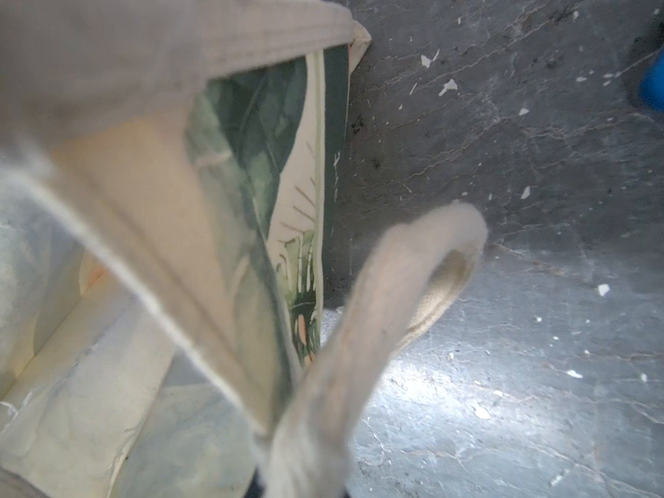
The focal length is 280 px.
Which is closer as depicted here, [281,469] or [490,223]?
[281,469]

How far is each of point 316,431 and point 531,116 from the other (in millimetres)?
201

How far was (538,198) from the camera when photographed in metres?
0.182

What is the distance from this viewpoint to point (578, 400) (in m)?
0.178

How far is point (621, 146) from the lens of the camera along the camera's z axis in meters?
0.167

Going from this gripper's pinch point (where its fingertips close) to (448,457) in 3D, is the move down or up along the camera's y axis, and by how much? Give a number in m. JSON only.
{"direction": "down", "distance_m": 0.086}

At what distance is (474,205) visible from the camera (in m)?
0.195

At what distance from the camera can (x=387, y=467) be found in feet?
0.741

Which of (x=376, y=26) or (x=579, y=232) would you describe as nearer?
(x=579, y=232)

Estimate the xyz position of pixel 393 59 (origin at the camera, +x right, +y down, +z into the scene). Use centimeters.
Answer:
(4.4, -13.1, 21.3)

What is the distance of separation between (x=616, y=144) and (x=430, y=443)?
8.09 inches

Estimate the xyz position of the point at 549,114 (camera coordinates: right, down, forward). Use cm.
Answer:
(12.5, -7.3, 17.8)

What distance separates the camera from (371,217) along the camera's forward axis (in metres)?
0.224

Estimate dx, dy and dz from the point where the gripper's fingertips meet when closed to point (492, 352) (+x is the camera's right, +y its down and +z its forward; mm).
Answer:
(113, 12, 100)

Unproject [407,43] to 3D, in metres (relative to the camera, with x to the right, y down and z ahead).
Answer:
(0.053, -0.138, 0.208)

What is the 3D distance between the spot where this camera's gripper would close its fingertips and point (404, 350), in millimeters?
140

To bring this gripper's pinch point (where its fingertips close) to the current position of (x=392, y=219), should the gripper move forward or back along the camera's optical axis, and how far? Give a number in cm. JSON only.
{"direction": "forward", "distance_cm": 12.2}

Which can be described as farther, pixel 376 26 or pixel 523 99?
pixel 376 26

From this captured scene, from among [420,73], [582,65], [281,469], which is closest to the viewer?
[281,469]

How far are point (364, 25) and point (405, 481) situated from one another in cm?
32.8

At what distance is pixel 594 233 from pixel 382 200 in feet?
0.392

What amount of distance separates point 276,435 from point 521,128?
20.5 cm

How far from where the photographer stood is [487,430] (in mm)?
197

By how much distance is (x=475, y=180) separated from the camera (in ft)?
0.639

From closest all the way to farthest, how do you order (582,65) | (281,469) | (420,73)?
(281,469) → (582,65) → (420,73)

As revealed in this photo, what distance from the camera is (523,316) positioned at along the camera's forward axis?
0.613ft
